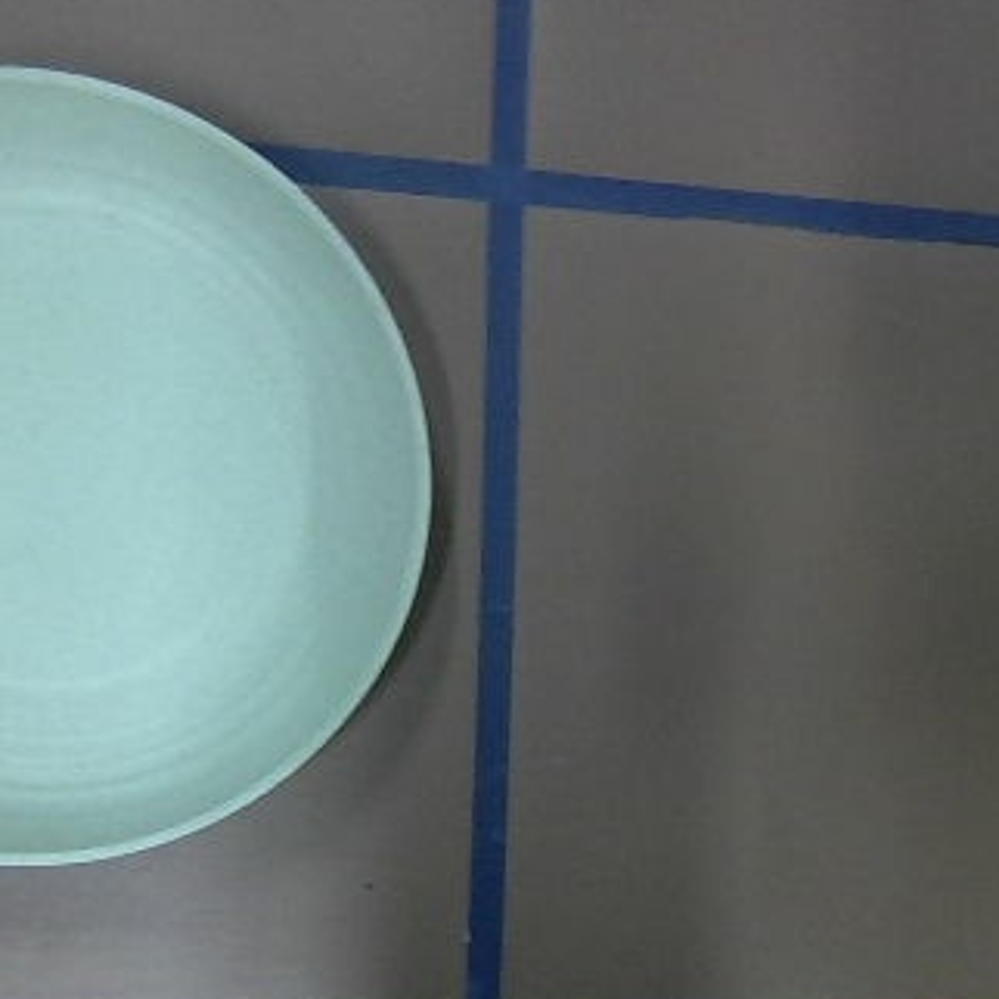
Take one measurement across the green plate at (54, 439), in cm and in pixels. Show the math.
Actual size ~ 19.9 cm
Edges: (54, 72), (54, 860)
Apparent size = 860 - 72 = 788 px
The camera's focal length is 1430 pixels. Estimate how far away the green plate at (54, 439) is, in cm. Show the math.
Distance from the camera = focal length * actual size / apparent size = 1430 * 19.9 / 788 = 36.1 cm
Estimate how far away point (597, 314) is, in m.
0.407
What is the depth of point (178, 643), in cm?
39.1
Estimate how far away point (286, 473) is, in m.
0.393
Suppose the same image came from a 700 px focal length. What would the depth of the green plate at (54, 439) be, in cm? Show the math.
Distance from the camera = focal length * actual size / apparent size = 700 * 19.9 / 788 = 17.7 cm
